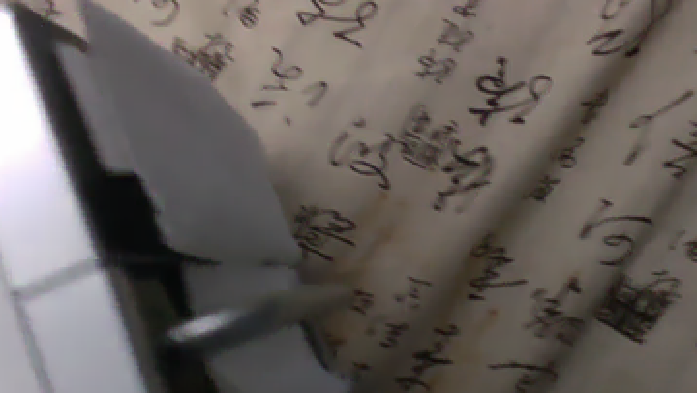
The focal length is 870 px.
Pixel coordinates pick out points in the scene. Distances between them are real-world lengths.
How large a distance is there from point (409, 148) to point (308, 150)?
0.056m

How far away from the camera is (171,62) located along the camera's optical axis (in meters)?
0.321

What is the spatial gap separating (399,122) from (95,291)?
11.05 inches

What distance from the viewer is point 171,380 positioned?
0.244 meters

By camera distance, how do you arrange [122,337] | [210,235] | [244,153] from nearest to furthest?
1. [122,337]
2. [210,235]
3. [244,153]

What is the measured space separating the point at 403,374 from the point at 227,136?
7.13 inches

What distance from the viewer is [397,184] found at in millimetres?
485

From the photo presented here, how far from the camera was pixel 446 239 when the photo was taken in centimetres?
47.7

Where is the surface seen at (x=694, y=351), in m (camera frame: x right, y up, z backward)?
(0.186, -0.083, -0.455)

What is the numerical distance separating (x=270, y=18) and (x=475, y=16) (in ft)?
0.379

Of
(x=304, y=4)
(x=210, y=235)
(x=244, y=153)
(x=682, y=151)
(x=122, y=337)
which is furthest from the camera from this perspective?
(x=304, y=4)

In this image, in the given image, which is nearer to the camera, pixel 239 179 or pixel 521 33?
pixel 239 179

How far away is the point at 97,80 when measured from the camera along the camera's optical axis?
0.849 feet

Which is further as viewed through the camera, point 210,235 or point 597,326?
point 597,326

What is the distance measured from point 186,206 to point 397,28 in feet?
0.807

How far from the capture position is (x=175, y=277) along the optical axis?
273mm

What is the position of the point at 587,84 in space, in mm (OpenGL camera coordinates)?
(130, 61, -472)

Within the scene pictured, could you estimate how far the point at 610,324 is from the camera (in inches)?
18.19

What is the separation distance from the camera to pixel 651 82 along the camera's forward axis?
46.7cm

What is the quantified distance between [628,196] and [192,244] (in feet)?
0.897

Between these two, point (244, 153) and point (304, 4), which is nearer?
point (244, 153)

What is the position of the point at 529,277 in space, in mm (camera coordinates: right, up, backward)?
(98, -44, -467)

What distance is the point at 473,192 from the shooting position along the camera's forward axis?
0.477 metres
